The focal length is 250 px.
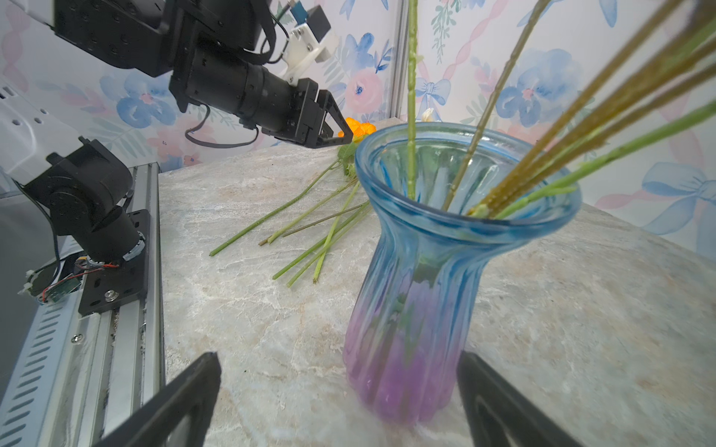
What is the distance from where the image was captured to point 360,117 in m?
0.838

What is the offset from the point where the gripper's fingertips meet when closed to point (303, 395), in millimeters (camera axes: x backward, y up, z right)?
(-151, -108, -33)

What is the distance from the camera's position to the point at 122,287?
0.333 m

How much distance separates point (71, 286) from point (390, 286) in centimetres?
43.8

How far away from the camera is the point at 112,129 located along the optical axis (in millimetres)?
547

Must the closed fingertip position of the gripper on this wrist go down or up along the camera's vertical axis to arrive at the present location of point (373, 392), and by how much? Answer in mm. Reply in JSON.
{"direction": "down", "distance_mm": 93}

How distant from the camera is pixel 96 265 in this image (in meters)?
0.356

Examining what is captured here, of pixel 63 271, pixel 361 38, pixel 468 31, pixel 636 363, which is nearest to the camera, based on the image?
pixel 636 363

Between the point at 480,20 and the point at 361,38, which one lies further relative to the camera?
the point at 361,38

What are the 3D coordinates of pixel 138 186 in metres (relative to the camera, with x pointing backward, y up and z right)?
(-0.539, 0.074, -0.428)

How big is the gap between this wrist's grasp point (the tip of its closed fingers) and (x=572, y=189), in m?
0.117

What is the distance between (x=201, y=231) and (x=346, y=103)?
0.575 m

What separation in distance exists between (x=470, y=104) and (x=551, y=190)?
65.8cm

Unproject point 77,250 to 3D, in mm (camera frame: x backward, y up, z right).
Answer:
(-390, -40, -407)

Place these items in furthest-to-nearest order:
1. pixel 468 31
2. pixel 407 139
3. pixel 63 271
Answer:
pixel 468 31, pixel 63 271, pixel 407 139

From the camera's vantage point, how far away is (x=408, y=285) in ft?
0.484

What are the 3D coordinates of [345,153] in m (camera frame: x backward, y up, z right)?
(-0.595, 0.154, 0.015)

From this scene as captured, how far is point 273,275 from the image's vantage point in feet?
1.169

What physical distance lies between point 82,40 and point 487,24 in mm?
707

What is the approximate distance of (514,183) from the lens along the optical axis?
3.48 inches

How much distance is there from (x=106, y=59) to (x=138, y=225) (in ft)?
0.955

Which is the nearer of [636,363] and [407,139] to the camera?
[407,139]

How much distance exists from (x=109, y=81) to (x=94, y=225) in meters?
0.369

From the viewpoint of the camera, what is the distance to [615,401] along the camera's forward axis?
0.239m

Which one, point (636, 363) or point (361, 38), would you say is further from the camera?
point (361, 38)

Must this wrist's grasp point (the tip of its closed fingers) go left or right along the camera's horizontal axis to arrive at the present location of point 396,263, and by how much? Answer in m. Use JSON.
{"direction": "right", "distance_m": 0.035}

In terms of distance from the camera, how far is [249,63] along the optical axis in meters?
0.259
